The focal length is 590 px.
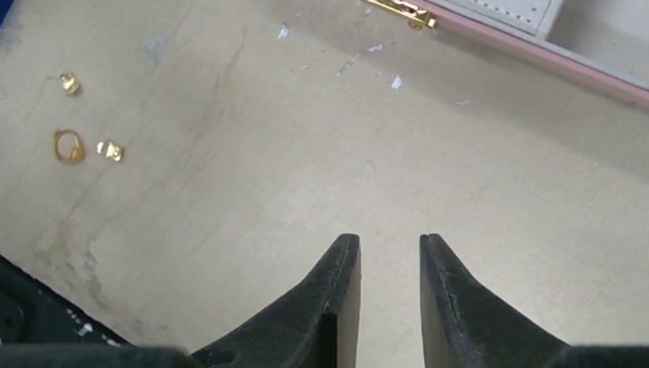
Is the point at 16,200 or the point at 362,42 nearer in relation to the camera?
the point at 362,42

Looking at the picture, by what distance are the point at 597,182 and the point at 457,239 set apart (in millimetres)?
79

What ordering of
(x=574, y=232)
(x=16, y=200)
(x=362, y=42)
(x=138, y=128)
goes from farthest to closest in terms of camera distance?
(x=16, y=200) > (x=138, y=128) > (x=362, y=42) > (x=574, y=232)

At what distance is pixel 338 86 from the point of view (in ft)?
1.07

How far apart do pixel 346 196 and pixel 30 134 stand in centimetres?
22.0

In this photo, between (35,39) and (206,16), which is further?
(35,39)

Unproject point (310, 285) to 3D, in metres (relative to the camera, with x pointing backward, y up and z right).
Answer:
(-0.109, -0.019, -0.002)

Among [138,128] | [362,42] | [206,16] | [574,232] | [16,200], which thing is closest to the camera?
[574,232]

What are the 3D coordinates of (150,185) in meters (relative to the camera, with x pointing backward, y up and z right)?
(-0.377, -0.001, -0.106)

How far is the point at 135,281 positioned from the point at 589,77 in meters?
0.30

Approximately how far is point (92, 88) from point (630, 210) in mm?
323

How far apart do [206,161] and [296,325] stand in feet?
0.93

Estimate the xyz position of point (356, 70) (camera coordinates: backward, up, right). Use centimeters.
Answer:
(-32.0, 6.2, 1.8)

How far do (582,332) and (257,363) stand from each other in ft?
0.89

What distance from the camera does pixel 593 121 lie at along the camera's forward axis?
0.918ft

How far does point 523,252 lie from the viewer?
0.986 ft

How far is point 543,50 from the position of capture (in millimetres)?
212

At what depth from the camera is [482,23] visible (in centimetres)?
22.0

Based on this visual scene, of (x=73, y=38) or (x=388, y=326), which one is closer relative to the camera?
(x=388, y=326)

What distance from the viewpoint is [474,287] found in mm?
102

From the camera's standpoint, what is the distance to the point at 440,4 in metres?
0.22

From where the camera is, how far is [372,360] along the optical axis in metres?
0.34

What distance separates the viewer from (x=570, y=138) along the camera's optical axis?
0.28 m
